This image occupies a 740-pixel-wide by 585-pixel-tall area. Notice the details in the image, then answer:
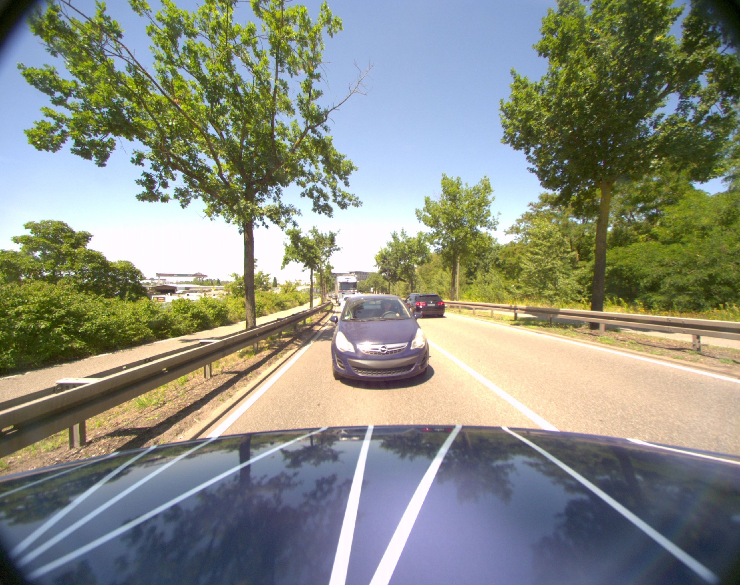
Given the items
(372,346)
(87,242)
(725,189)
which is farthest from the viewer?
(725,189)

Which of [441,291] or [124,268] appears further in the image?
[441,291]

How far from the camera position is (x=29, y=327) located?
5066 mm

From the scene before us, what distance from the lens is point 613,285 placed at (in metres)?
20.2

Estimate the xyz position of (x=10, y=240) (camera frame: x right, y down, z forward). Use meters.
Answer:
(-14.71, -2.26, 10.60)

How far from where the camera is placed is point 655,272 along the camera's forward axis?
13.0 metres

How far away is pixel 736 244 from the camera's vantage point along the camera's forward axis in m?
11.5

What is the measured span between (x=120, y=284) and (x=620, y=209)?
3480 centimetres

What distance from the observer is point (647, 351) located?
19.3ft

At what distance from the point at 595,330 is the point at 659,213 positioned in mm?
16597

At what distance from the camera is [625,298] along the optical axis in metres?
19.2

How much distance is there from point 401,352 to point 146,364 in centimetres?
587

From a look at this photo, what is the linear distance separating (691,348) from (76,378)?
13.5m

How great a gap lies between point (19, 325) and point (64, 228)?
9942 mm

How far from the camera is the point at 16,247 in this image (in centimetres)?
1074

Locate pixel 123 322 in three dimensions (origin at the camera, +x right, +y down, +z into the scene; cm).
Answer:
(-648, 71, 679)

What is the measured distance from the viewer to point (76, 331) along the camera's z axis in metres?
5.99

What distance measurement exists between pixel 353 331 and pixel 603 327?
6.68 meters

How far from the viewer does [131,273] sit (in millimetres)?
13237

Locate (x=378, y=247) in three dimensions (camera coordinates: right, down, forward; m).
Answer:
(1.18, -8.08, 43.80)

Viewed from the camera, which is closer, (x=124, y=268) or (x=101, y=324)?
(x=101, y=324)

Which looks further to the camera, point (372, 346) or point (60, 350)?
point (60, 350)

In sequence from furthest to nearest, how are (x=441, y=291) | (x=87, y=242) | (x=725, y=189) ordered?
(x=441, y=291) → (x=725, y=189) → (x=87, y=242)
